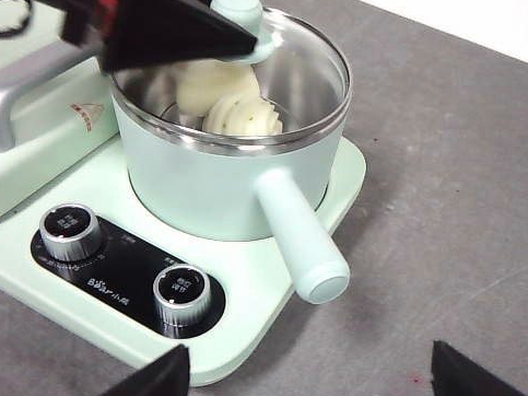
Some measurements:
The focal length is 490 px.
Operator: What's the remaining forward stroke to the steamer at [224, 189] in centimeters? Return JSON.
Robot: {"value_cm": 18.9}
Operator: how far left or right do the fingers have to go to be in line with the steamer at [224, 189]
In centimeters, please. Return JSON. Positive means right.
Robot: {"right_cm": -5.3}
